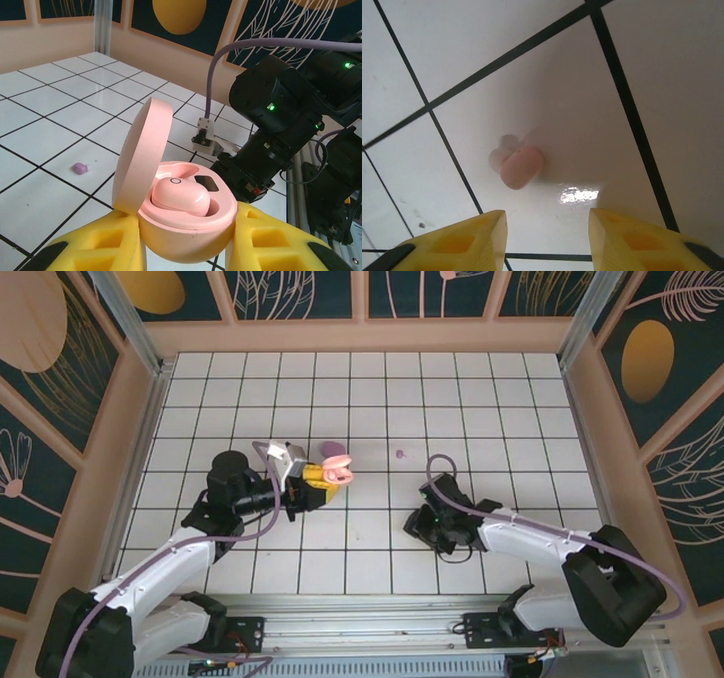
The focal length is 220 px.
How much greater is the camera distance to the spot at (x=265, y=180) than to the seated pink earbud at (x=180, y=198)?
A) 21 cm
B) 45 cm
A) 21 cm
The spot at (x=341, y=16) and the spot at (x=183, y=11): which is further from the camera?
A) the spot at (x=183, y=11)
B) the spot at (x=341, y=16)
A) the spot at (x=183, y=11)
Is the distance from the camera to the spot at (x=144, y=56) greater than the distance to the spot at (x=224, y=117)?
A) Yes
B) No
A) Yes
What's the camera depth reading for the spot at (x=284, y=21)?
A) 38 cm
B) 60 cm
B) 60 cm
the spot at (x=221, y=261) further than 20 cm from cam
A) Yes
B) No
A) Yes
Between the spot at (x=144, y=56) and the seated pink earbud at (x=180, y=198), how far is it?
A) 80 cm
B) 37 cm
A) 80 cm
